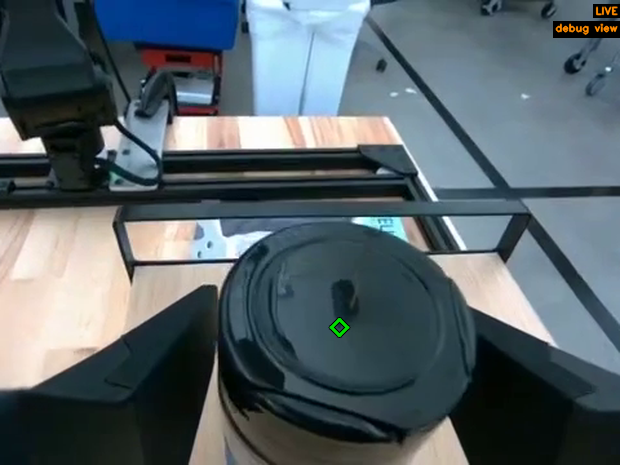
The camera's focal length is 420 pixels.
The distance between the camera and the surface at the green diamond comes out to 7.3 cm.
